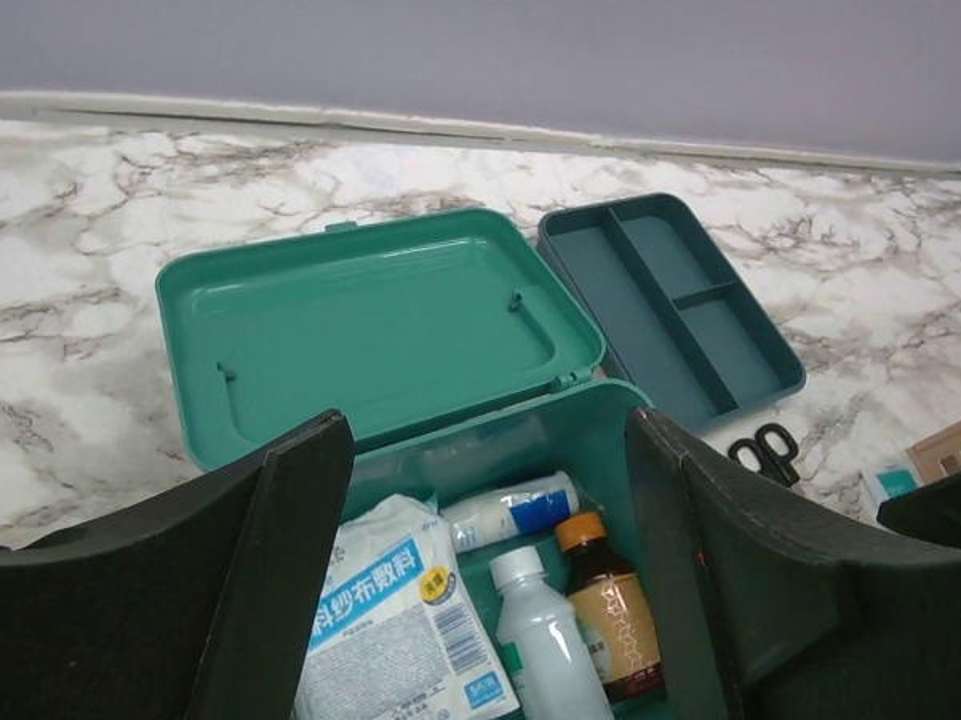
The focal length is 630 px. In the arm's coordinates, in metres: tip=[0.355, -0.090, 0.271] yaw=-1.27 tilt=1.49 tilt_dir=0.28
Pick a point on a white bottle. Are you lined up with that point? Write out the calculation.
White bottle: pixel (549, 663)
Spot straight below the gripper: (412, 600)
Offset right in the picture ~ 0.075 m
Offset up in the picture ~ -0.020 m
Picture right, in the arm's axes = (cos(yaw), sin(yaw)) = (cos(-1.27), sin(-1.27)) = (0.296, -0.955)
Picture up, in the arm's axes = (-sin(yaw), cos(yaw)) = (0.955, 0.296)
Move = offset right * picture right + offset up * picture up = 0.075 * (0.296, -0.955) + (-0.020) * (0.955, 0.296) = (0.003, -0.078) m
New position = tip + move = (0.355, -0.090) + (0.003, -0.078) = (0.358, -0.168) m
Distance to move = sqrt(0.003**2 + (-0.078)**2) = 0.078 m
Lined up (within 0.02 m)? 0.078 >= 0.02, so no
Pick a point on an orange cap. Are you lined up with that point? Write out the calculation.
Orange cap: pixel (581, 528)
Spot straight below the gripper: (412, 600)
Offset right in the picture ~ 0.098 m
Offset up in the picture ~ 0.053 m
Picture right, in the arm's axes = (cos(yaw), sin(yaw)) = (cos(-1.27), sin(-1.27)) = (0.296, -0.955)
Picture up, in the arm's axes = (-sin(yaw), cos(yaw)) = (0.955, 0.296)
Move = offset right * picture right + offset up * picture up = 0.098 * (0.296, -0.955) + 0.053 * (0.955, 0.296) = (0.080, -0.078) m
New position = tip + move = (0.355, -0.090) + (0.080, -0.078) = (0.435, -0.168) m
Distance to move = sqrt(0.080**2 + (-0.078)**2) = 0.112 m
Lined up (within 0.02 m)? 0.112 >= 0.02, so no
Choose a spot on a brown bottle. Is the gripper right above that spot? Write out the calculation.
Brown bottle: pixel (616, 623)
Spot straight below the gripper: (412, 600)
Offset right in the picture ~ 0.113 m
Offset up in the picture ~ 0.000 m
Picture right, in the arm's axes = (cos(yaw), sin(yaw)) = (cos(-1.27), sin(-1.27)) = (0.296, -0.955)
Picture up, in the arm's axes = (-sin(yaw), cos(yaw)) = (0.955, 0.296)
Move = offset right * picture right + offset up * picture up = 0.113 * (0.296, -0.955) + 0.000 * (0.955, 0.296) = (0.033, -0.108) m
New position = tip + move = (0.355, -0.090) + (0.033, -0.108) = (0.388, -0.198) m
Distance to move = sqrt(0.033**2 + (-0.108)**2) = 0.113 m
Lined up (within 0.02 m)? 0.113 >= 0.02, so no
